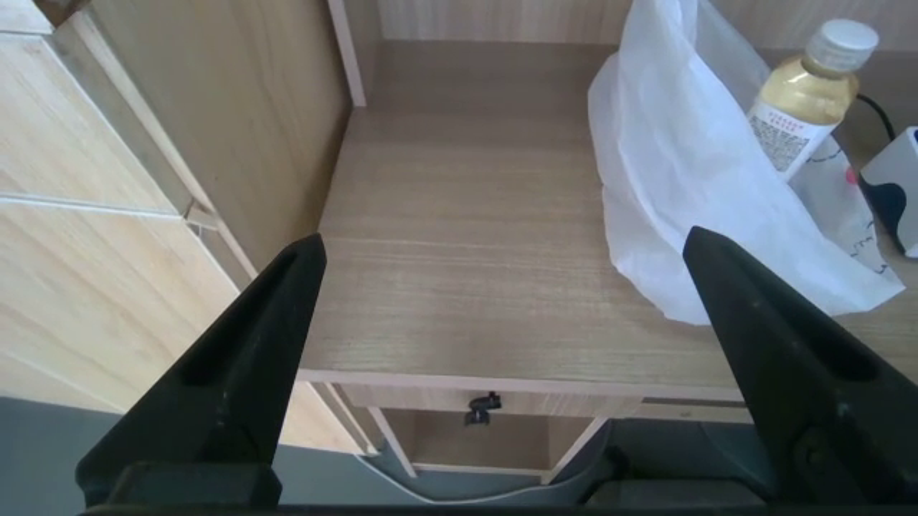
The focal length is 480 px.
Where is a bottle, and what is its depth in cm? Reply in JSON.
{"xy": [808, 93], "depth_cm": 34.7}
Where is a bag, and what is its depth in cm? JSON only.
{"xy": [686, 174], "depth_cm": 36.2}
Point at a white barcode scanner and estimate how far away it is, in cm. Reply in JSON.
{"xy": [891, 171], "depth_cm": 44.1}
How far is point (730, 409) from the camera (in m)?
0.453
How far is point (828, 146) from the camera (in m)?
0.432
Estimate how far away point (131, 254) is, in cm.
37.3
